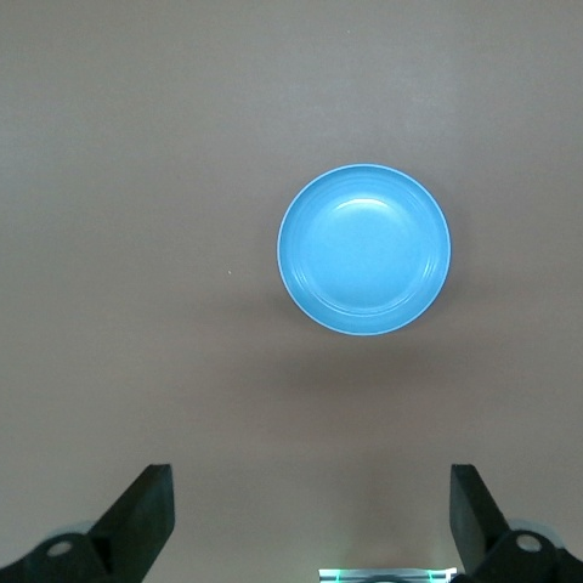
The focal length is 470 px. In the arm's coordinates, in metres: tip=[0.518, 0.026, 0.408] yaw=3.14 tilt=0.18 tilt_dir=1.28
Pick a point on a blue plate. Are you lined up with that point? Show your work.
Blue plate: pixel (363, 249)
Spot straight below the gripper: (351, 260)
Gap right in the image ≈ 0.015 m
Gap up in the image ≈ 0.012 m
Image right, in the arm's axes = (cos(yaw), sin(yaw)) = (cos(3.14), sin(3.14)) = (-1.000, 0.002)
Image up, in the arm's axes = (-sin(yaw), cos(yaw)) = (-0.002, -1.000)
Move = gap right × image right + gap up × image up = 0.015 × (-1.000, 0.002) + 0.012 × (-0.002, -1.000) = (-0.015, -0.012) m
New position = tip + move = (0.518, 0.026) + (-0.015, -0.012) = (0.503, 0.014) m
Length of the move = √((-0.015)² + (-0.012)²) = 0.019 m
Lined up (within 0.02 m)? 0.019 < 0.02, so yes
